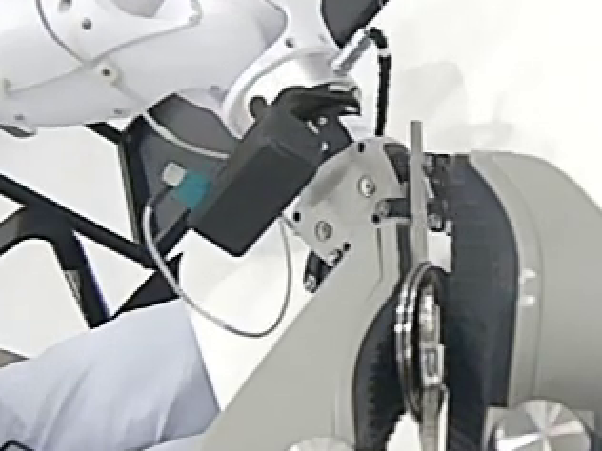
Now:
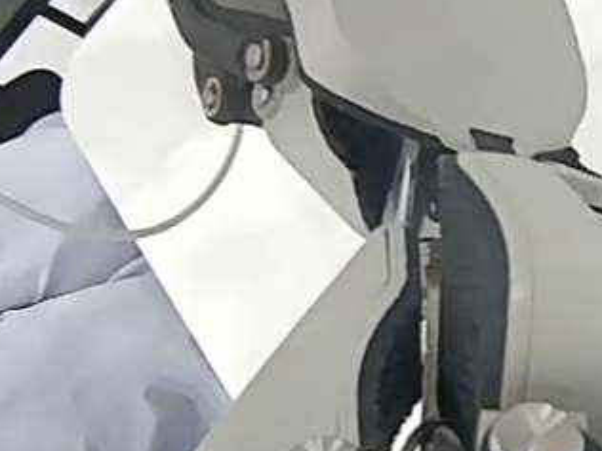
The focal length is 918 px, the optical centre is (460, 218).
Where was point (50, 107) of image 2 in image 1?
hidden
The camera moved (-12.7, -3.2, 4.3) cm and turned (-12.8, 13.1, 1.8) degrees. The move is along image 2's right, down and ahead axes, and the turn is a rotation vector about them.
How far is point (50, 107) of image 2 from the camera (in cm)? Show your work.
Same point in image 1: hidden, so can't triangulate
Depth ≈ 91.6 cm
